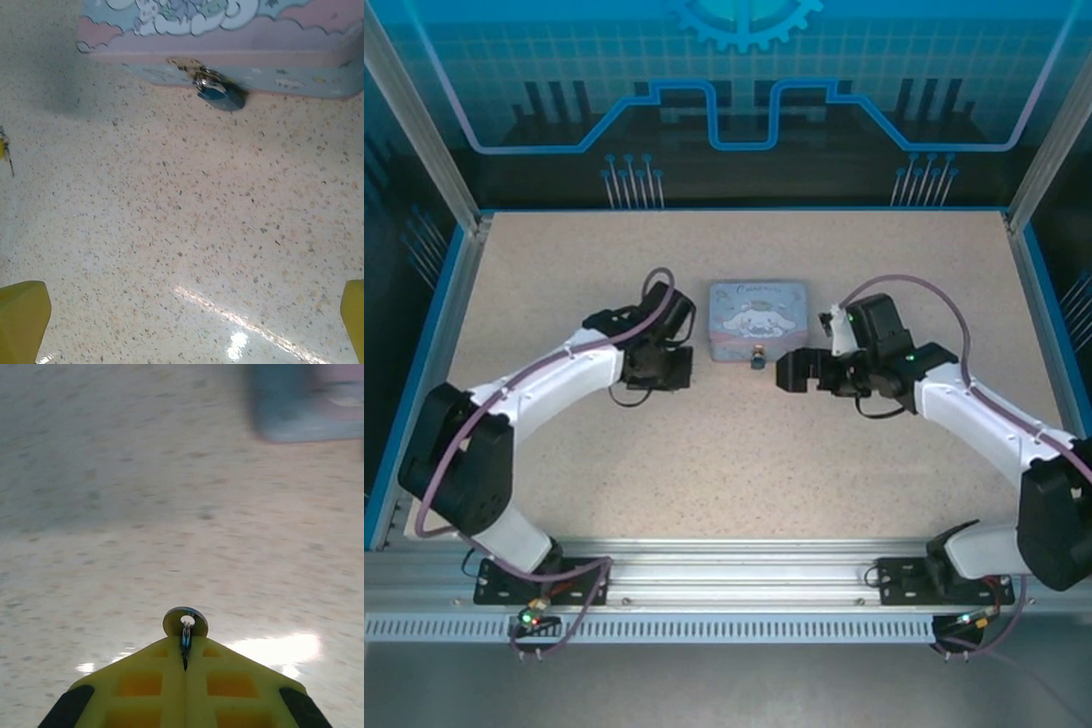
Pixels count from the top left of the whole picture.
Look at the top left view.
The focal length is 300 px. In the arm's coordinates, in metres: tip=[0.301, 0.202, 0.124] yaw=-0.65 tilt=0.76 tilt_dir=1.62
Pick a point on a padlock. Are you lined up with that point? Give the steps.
Padlock: at (221, 94)
Going straight down, the gripper lands at: (287, 252)
Gap right in the image ~ -0.029 m
Gap up in the image ~ 0.101 m
Image right, in the arm's axes = (cos(yaw), sin(yaw)) = (cos(-0.65), sin(-0.65)) = (0.796, -0.605)
Image up, in the arm's axes = (-sin(yaw), cos(yaw)) = (0.605, 0.796)
Move = gap right * image right + gap up * image up = -0.029 * (0.796, -0.605) + 0.101 * (0.605, 0.796) = (0.038, 0.098) m
Target = tip + move = (0.301, 0.202) + (0.038, 0.098) = (0.339, 0.300) m
Length of the move = sqrt(0.038**2 + 0.098**2) = 0.105 m
Lined up (within 0.02 m)? 0.105 >= 0.02, so no
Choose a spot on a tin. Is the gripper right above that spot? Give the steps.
Tin: at (280, 45)
Going straight down, the gripper lands at: (287, 252)
Gap right in the image ~ 0.021 m, ignoring height (the point only appears left of the landing spot because of the viewpoint)
Gap up in the image ~ 0.095 m
Image right, in the arm's axes = (cos(yaw), sin(yaw)) = (cos(-0.65), sin(-0.65)) = (0.796, -0.605)
Image up, in the arm's axes = (-sin(yaw), cos(yaw)) = (0.605, 0.796)
Move = gap right * image right + gap up * image up = 0.021 * (0.796, -0.605) + 0.095 * (0.605, 0.796) = (0.074, 0.063) m
Target = tip + move = (0.301, 0.202) + (0.074, 0.063) = (0.375, 0.265) m
Length of the move = sqrt(0.074**2 + 0.063**2) = 0.097 m
Lined up (within 0.02 m)? 0.097 >= 0.02, so no
